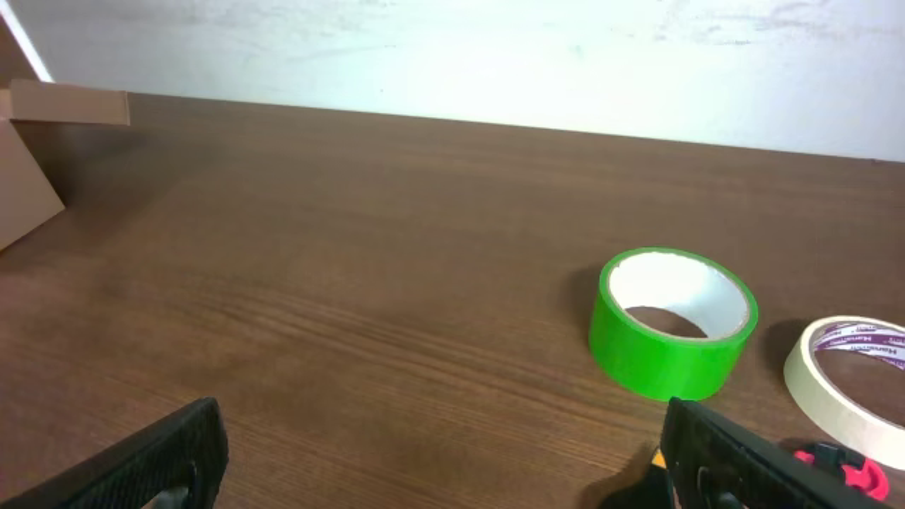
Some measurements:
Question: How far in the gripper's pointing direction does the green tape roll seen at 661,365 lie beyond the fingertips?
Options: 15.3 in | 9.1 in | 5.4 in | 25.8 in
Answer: 5.4 in

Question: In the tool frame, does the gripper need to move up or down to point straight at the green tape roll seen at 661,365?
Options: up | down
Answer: down

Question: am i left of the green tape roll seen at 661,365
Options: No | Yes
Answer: Yes

